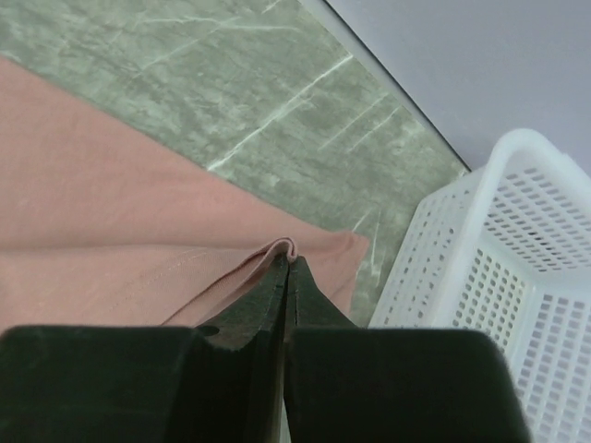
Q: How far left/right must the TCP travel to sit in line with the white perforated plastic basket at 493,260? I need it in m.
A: right 0.201 metres
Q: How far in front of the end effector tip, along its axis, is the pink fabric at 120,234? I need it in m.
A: 0.057 metres
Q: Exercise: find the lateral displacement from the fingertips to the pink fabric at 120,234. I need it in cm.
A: left 11.0 centimetres
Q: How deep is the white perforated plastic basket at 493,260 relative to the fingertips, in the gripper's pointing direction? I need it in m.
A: 0.126 metres
